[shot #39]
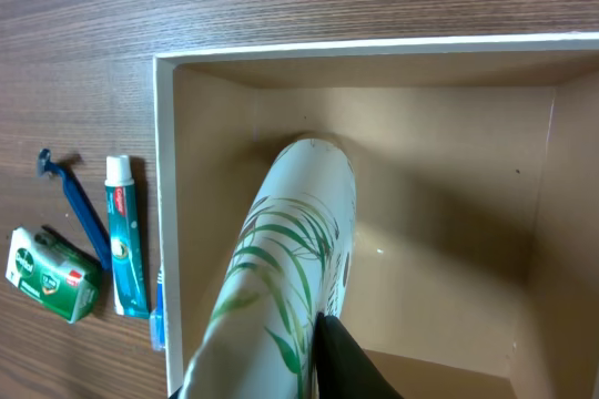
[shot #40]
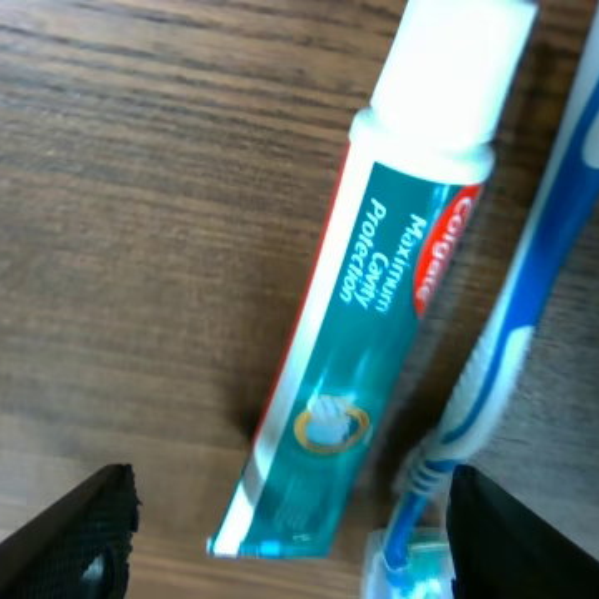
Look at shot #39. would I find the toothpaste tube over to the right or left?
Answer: left
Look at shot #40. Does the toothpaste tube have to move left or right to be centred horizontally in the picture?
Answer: left
